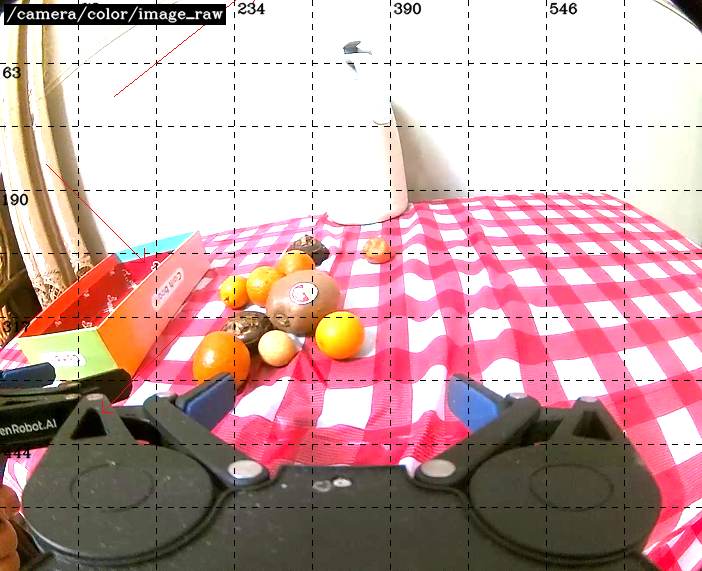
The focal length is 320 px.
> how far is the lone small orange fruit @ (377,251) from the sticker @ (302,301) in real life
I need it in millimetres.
Roughly 128 mm.
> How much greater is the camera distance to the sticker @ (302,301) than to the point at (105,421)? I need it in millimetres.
Roughly 164 mm.
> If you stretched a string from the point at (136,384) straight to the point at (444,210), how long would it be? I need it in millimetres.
Roughly 435 mm.
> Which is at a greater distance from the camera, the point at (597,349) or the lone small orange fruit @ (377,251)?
The lone small orange fruit @ (377,251).
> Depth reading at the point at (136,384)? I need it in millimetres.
Roughly 219 mm.
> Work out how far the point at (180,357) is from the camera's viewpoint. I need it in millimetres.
Roughly 247 mm.
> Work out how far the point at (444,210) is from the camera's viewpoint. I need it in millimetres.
Roughly 447 mm.
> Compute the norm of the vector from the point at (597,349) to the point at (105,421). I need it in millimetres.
Roughly 249 mm.
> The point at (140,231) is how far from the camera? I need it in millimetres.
Roughly 637 mm.
